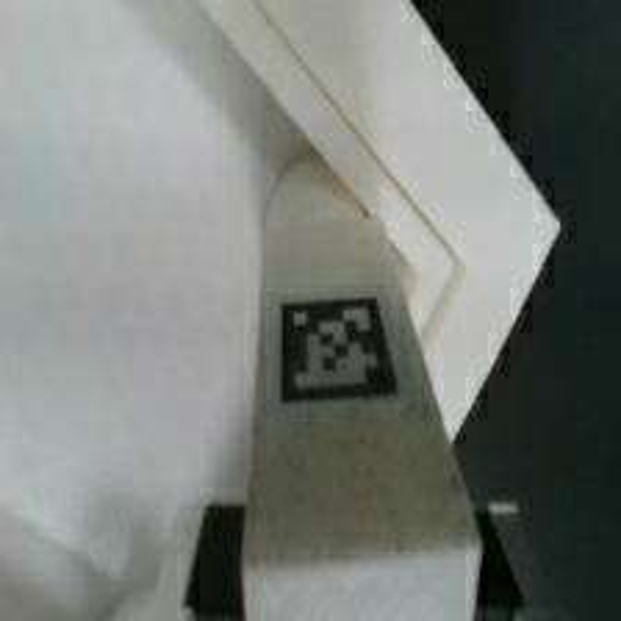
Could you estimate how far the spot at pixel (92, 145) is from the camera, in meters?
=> Roughly 0.125 meters.
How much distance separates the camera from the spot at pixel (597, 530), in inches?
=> 7.6 inches or so.
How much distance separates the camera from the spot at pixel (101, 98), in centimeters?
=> 12.2 centimeters or so.
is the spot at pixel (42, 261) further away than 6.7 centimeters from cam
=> yep
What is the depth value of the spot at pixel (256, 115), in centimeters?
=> Maybe 12.8 centimeters.
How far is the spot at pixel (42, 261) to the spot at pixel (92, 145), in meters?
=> I'd say 0.027 meters.
